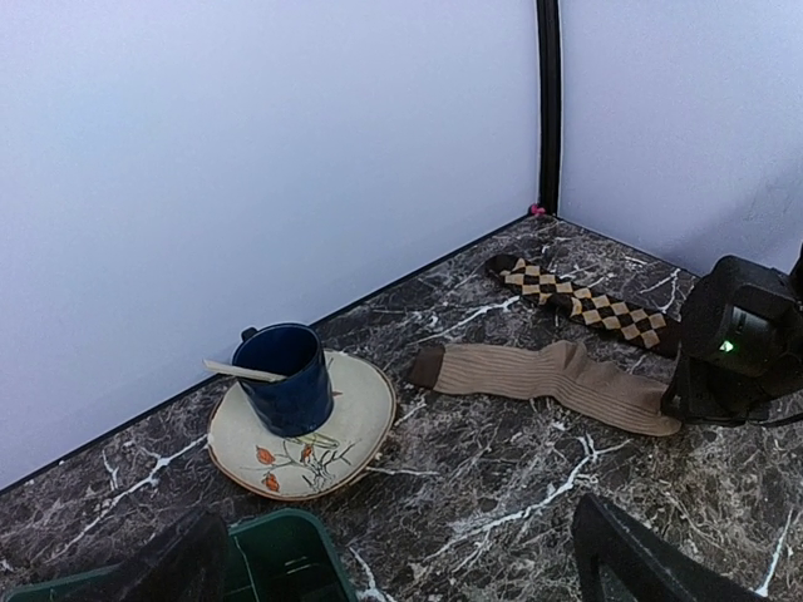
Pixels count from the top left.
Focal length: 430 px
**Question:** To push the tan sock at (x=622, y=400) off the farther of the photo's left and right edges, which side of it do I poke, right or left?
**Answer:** right

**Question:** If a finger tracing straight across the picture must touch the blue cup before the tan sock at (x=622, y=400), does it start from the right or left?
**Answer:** left

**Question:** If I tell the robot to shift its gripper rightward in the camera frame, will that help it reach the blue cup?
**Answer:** no

